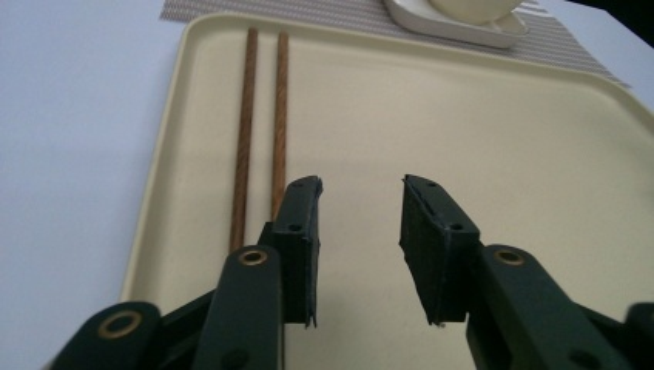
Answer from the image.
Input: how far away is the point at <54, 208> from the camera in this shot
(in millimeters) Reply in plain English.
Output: The distance from the camera to the point at <54, 208> is 129mm.
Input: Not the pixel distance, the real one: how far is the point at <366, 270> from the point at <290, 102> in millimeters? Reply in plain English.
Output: The distance separating the point at <366, 270> and the point at <290, 102> is roughly 110mm.
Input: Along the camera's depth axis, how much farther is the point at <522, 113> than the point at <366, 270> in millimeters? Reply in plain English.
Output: The difference in camera distance, the point at <522, 113> minus the point at <366, 270>, is 116mm.
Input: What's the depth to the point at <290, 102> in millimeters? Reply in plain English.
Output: The point at <290, 102> sits 200mm from the camera.
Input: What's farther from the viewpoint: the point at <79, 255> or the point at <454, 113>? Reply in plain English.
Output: Of the two, the point at <79, 255> and the point at <454, 113>, the farther is the point at <454, 113>.
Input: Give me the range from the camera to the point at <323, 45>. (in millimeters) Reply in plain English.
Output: Along the camera's viewing axis, the point at <323, 45> is 245mm out.
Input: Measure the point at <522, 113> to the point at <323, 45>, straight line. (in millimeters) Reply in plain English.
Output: Taking depth into account, the point at <522, 113> and the point at <323, 45> are 162mm apart.
